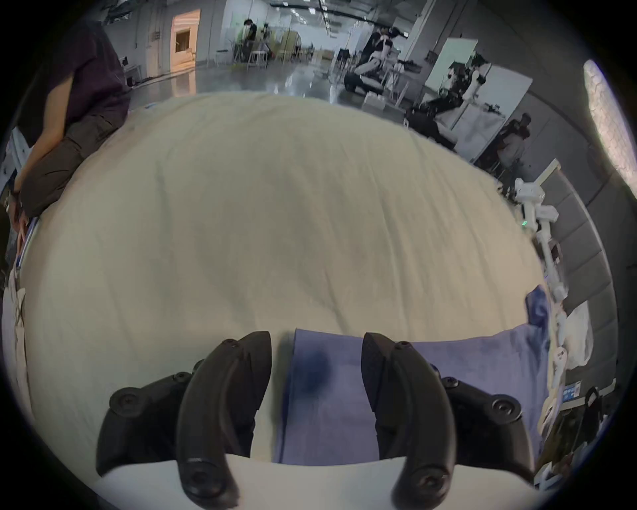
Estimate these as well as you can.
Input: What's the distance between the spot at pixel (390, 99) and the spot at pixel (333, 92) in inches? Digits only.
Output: 46.3
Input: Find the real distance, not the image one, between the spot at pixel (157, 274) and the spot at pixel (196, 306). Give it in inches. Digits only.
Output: 2.0
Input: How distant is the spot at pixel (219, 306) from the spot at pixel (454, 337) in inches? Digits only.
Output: 8.7
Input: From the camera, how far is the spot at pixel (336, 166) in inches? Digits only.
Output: 9.4
